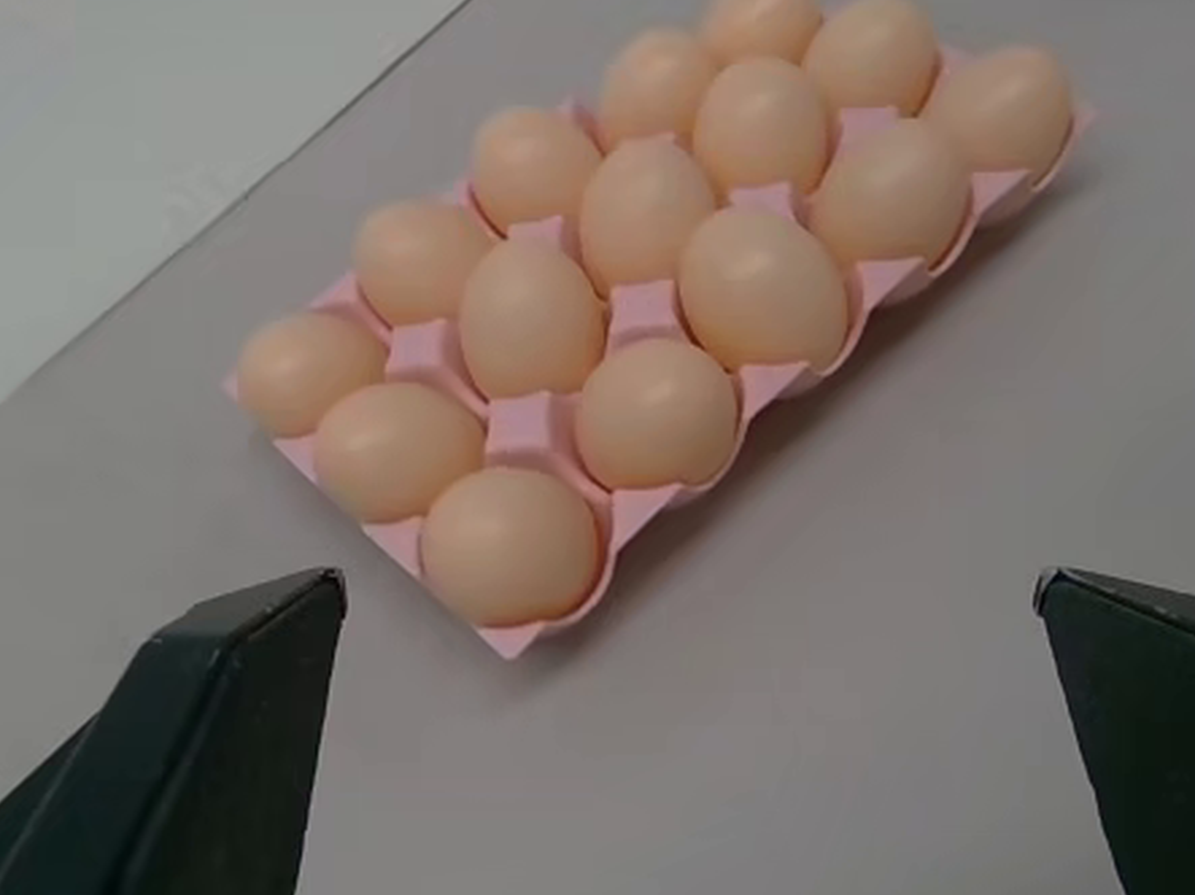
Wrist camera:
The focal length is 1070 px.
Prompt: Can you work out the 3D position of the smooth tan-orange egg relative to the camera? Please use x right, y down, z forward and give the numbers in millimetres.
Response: (-16, -60, 274)

